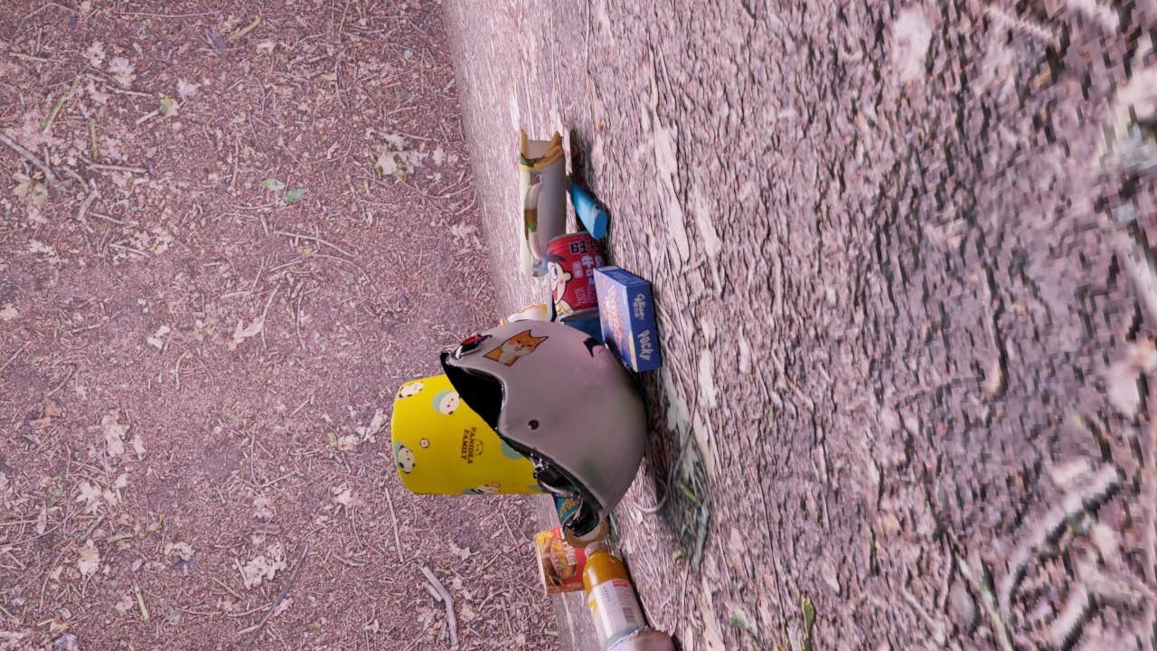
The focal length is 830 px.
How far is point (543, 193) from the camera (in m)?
0.991
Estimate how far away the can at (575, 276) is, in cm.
96.0
